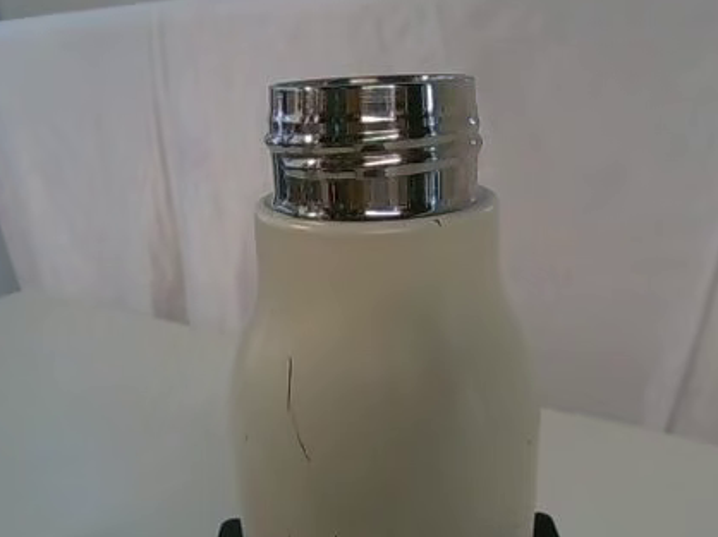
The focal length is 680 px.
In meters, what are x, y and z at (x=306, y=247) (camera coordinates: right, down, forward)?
(-0.009, -0.003, 0.116)

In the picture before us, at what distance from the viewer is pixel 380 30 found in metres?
0.55

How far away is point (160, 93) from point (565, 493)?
54.1 centimetres

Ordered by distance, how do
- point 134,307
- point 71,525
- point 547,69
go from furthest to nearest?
point 134,307
point 547,69
point 71,525

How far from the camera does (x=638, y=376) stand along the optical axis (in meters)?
0.50

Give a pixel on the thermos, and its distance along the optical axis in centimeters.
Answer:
(382,479), 12.0 centimeters

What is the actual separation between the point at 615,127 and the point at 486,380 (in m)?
0.39

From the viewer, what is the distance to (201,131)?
681 millimetres

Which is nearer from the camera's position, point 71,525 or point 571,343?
point 71,525

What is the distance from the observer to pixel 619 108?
0.46m

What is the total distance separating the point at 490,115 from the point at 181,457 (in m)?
0.33

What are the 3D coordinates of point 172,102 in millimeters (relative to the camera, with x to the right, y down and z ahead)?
(-187, -166, 691)

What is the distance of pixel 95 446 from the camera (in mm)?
469

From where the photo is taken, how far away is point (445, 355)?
11.8cm

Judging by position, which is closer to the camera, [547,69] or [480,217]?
[480,217]

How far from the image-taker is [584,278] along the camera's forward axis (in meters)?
0.50

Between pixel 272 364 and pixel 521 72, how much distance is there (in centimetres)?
42.4

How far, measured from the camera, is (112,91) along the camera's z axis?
2.399 feet
